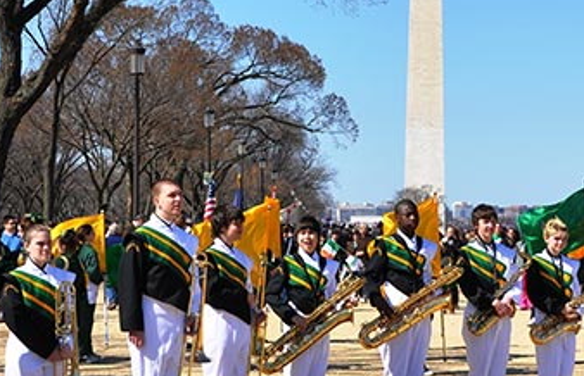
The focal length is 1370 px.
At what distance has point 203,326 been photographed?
11.5 meters

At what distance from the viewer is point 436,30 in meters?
50.0

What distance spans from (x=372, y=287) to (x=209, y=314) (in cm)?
177

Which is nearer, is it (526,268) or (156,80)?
(526,268)

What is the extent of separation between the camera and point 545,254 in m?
13.1

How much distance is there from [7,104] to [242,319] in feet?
59.5

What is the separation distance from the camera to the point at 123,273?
10875 millimetres

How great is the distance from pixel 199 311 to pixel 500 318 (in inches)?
115

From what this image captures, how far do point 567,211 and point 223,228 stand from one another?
7633 millimetres

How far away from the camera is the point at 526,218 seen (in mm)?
24361

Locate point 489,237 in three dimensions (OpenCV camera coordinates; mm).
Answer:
(1889, 474, 13040)

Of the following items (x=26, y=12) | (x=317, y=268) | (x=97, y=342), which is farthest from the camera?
(x=26, y=12)

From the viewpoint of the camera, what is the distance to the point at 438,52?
50.1 meters

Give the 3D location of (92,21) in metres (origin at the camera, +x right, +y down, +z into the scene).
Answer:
(-4.16, -3.49, 28.94)

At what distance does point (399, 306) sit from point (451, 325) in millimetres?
17515

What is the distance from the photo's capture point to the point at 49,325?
10.4m

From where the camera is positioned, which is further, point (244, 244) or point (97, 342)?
point (97, 342)

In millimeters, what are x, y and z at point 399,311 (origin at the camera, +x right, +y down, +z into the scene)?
(971, 1109, 12341)

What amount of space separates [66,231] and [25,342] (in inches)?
355

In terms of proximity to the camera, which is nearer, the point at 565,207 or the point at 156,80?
the point at 565,207

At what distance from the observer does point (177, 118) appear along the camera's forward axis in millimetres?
58213

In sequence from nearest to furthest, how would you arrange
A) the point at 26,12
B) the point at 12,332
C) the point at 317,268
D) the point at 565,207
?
the point at 12,332 < the point at 317,268 < the point at 565,207 < the point at 26,12

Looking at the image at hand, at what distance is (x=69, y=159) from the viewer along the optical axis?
64782mm
